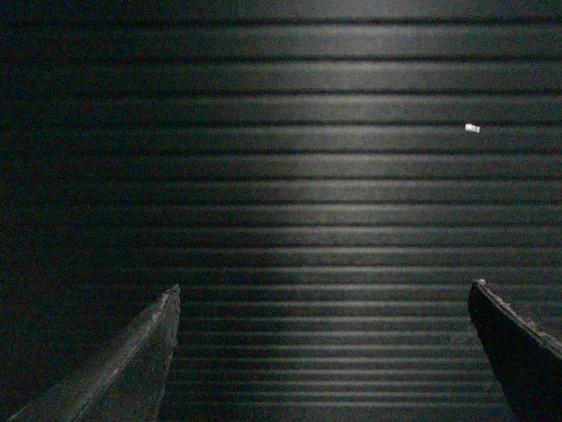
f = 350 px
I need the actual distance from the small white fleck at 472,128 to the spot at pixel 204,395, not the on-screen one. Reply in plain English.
The distance separating the small white fleck at 472,128 and the spot at pixel 204,395 is roughly 42cm.
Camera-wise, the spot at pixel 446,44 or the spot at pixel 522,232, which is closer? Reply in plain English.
Weighing the spot at pixel 446,44 against the spot at pixel 522,232 for camera distance, the nearer is the spot at pixel 446,44.
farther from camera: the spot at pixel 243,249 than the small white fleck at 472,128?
yes
